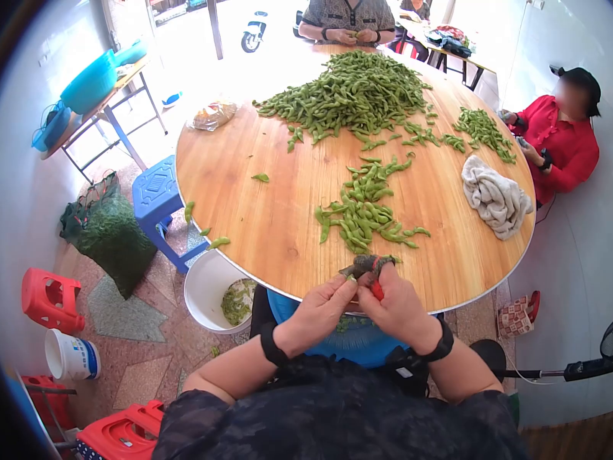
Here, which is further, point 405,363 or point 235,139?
point 235,139

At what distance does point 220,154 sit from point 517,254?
755 millimetres

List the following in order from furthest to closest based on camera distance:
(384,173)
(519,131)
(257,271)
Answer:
(519,131) → (384,173) → (257,271)

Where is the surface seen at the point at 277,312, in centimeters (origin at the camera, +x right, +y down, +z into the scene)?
(-6.4, 17.5, 48.1)

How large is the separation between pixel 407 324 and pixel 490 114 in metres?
0.939

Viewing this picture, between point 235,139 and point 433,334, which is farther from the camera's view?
point 235,139

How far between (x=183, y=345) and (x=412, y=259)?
1186 millimetres

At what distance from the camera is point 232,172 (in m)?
0.492

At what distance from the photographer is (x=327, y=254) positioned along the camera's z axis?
405 mm

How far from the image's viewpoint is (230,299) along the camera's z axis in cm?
108.5

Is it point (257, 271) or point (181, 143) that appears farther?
point (181, 143)

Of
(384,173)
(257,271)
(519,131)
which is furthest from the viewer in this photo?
(519,131)

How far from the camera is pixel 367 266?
0.936 ft

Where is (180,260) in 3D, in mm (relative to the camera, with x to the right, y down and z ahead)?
(-668, 157, 1102)

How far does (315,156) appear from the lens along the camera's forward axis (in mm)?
508

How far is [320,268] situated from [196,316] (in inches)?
23.51

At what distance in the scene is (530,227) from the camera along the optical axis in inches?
16.29

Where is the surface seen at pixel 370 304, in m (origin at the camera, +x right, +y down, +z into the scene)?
(0.079, 0.095, 0.279)

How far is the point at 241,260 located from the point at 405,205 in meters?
0.334

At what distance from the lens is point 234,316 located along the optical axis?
41.72 inches

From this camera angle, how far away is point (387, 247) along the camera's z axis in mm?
406

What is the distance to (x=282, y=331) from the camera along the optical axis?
0.941 feet

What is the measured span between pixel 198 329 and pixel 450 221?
1196 millimetres
